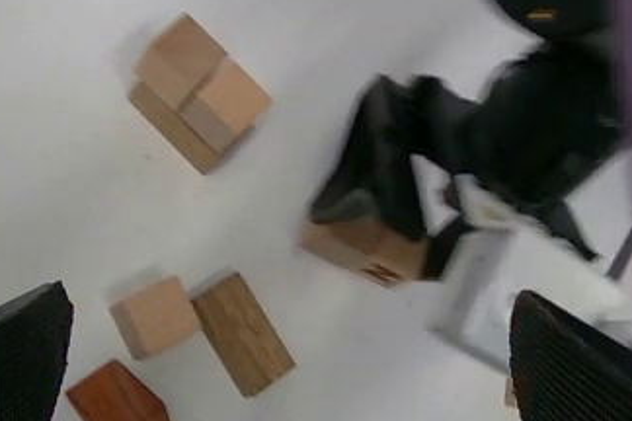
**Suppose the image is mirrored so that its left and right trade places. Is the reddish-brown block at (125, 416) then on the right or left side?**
Right.

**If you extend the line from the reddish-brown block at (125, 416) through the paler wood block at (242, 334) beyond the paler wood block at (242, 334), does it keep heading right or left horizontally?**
Right.

